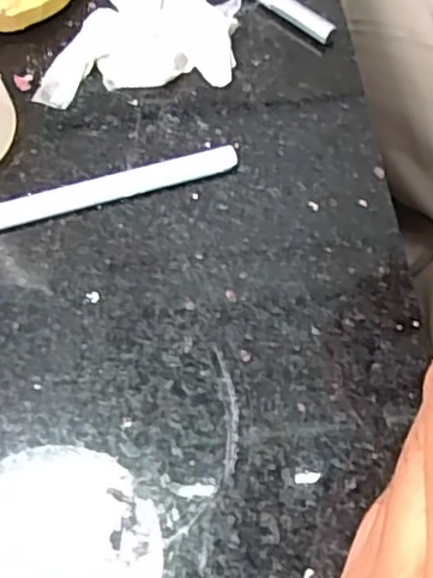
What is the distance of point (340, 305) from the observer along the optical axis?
0.23 m

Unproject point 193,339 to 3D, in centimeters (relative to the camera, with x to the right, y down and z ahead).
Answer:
(-0.7, 1.5, 22.9)

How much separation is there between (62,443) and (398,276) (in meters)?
0.12

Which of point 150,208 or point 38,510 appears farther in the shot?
point 150,208

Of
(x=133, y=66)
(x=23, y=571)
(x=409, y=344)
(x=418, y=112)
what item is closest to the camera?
(x=23, y=571)

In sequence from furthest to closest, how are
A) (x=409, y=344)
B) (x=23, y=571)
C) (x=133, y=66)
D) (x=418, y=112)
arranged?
(x=418, y=112) > (x=133, y=66) > (x=409, y=344) > (x=23, y=571)

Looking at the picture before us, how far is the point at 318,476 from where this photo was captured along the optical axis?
213 mm

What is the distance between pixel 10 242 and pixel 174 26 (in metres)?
0.10

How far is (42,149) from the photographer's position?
0.26 m

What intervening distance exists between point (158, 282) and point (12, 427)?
0.06m

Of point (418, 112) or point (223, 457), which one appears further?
point (418, 112)

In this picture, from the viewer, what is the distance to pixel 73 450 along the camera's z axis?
0.22 m

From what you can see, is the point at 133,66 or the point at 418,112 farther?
the point at 418,112

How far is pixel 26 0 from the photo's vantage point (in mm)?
264

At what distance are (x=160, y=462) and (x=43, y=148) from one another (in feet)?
0.39

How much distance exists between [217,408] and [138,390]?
2.5 cm

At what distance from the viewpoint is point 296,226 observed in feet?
0.80

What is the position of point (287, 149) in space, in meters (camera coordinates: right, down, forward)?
(0.025, -0.050, 0.255)

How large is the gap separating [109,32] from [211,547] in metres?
0.18

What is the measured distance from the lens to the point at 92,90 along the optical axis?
0.875ft

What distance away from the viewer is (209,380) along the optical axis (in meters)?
0.23

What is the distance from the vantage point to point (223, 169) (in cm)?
25.1

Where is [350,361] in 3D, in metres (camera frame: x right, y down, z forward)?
(0.041, 0.022, 0.226)
